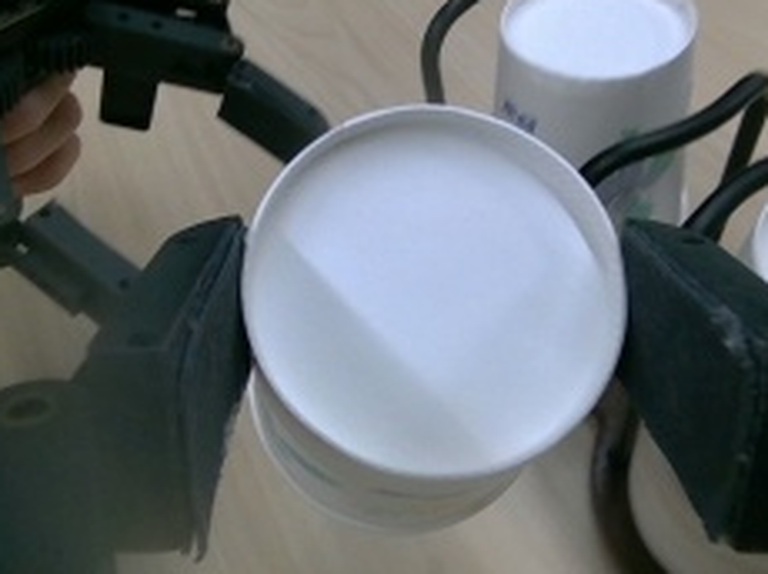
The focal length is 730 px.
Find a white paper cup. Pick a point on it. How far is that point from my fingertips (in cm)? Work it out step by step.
Where the fingertips would meet: pixel (426, 268), depth ~ 11.2 cm
White paper cup: pixel (435, 288), depth ~ 9.0 cm
Forward = object depth - fingertip depth = 9.0 - 11.2 = -2.2 cm
Right of the fingertips ~ -0.1 cm
Down from the fingertips ~ 0.1 cm
Total distance = sqrt(forward**2 + right**2 + down**2) = sqrt((-2.2)**2 + (-0.1)**2 + 0.1**2) = 2.2 cm
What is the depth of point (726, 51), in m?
0.381
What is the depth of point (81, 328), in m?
0.338
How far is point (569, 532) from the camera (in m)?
0.247
